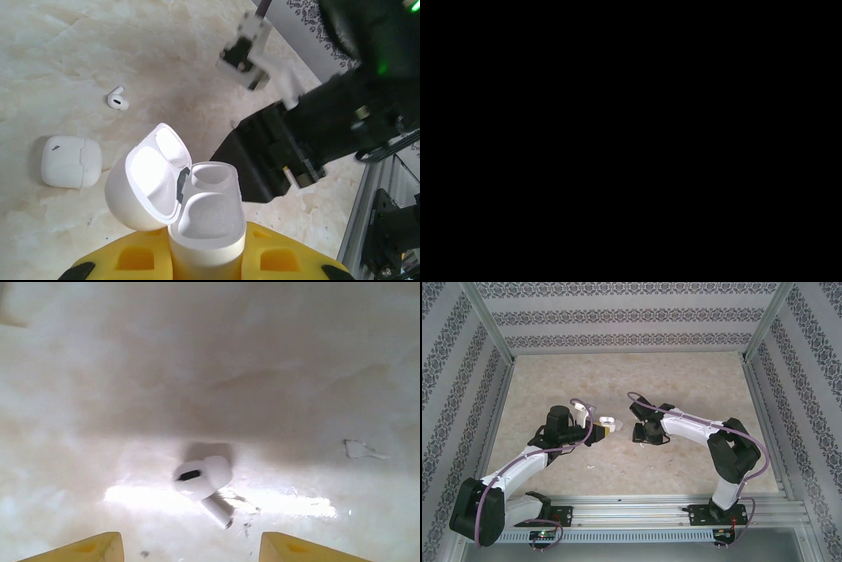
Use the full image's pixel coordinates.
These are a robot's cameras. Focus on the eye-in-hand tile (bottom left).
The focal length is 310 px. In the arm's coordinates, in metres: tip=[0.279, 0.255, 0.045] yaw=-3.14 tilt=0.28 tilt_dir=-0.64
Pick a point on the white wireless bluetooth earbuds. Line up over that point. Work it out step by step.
White wireless bluetooth earbuds: pixel (204, 480)
Spot straight below the gripper: (209, 496)
Error right in the image ≈ -0.002 m
Error up in the image ≈ 0.007 m
Image right, in the arm's axes = (cos(yaw), sin(yaw)) = (cos(-3.14), sin(-3.14)) = (-1.000, -0.002)
Image up, in the arm's axes = (-sin(yaw), cos(yaw)) = (0.002, -1.000)
Move = error right × image right + error up × image up = -0.002 × (-1.000, -0.002) + 0.007 × (0.002, -1.000) = (0.002, -0.007) m
New position = tip + move = (0.279, 0.255) + (0.002, -0.007) = (0.281, 0.248) m
Length of the move = √(0.002² + (-0.007)²) = 0.007 m
Lined up already (within 0.02 m)? 0.007 < 0.02, so yes
